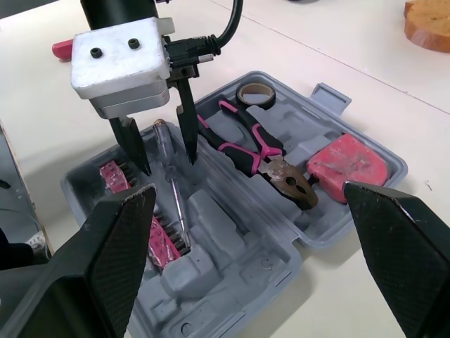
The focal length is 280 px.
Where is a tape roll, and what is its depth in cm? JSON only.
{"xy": [254, 88], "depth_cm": 31.8}
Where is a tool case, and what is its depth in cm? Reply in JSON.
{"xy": [242, 260], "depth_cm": 20.3}
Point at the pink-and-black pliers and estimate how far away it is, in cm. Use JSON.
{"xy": [268, 163], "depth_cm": 24.7}
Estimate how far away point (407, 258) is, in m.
0.068
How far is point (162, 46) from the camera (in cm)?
14.1
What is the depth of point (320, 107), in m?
0.275
